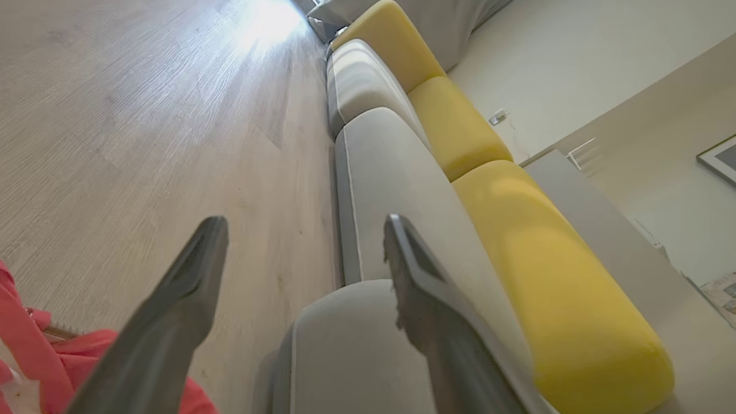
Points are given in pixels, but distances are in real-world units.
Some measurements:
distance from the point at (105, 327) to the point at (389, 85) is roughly 1.87 meters
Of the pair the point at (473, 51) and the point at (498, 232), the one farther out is the point at (473, 51).
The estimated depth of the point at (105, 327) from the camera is 0.52 meters.
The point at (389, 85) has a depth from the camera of 2.13 meters.
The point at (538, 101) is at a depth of 2.62 meters.
